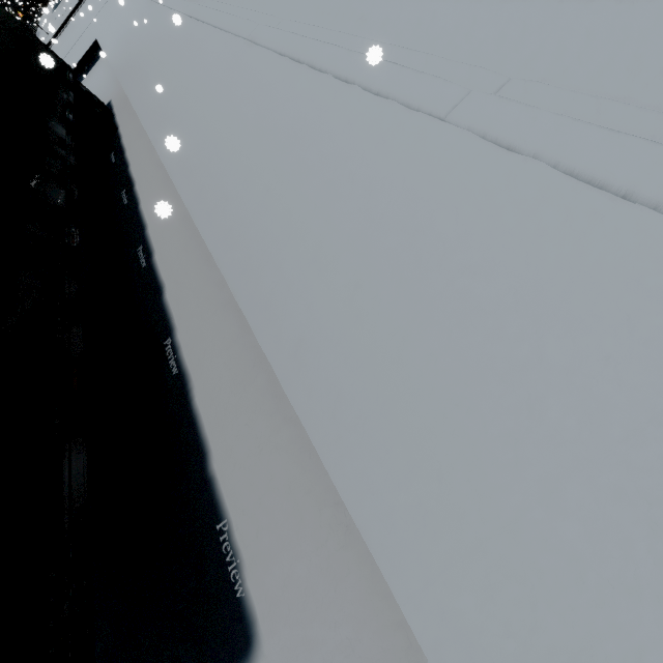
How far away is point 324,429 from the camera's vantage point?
2.40m

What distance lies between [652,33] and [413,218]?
221 centimetres

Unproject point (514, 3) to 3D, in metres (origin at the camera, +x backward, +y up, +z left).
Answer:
(-3.31, 3.28, -1.83)

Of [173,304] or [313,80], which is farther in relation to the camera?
[173,304]

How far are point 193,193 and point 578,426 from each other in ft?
16.7

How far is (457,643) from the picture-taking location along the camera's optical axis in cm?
163

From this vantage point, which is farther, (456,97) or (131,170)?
(131,170)

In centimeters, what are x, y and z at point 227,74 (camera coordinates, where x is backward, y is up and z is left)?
(-571, 443, 179)

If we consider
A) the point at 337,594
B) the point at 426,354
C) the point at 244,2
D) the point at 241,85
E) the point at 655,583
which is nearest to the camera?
the point at 655,583

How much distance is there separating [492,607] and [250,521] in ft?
6.76

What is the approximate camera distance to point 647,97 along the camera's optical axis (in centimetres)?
235

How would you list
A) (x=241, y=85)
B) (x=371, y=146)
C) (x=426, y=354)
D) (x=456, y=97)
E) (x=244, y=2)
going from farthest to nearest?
(x=244, y=2) → (x=241, y=85) → (x=371, y=146) → (x=456, y=97) → (x=426, y=354)

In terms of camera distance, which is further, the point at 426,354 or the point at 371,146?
the point at 371,146

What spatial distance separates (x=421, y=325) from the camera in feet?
7.59

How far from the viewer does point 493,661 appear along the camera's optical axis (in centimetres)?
154

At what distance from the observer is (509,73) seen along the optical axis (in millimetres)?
3023

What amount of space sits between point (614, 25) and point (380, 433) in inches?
147

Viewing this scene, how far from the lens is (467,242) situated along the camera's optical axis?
235 centimetres

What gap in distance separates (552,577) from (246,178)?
4560 millimetres

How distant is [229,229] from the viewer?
155 inches

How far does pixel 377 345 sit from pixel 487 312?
761mm

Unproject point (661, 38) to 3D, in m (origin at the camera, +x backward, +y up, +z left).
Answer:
(-2.45, 2.16, -2.44)

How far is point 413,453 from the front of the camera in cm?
204
